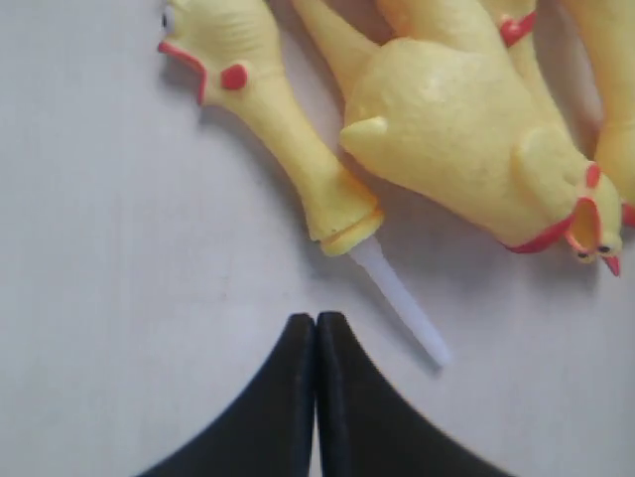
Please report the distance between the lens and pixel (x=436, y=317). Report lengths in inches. approx. 11.7 in
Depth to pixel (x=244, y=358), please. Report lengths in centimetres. approx. 26.7 cm
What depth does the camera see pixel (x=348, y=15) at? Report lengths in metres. approx. 0.281 m
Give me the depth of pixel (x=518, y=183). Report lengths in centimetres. approx. 22.3 cm
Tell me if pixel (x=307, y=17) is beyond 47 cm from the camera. nope
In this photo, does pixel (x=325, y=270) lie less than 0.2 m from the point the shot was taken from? nope
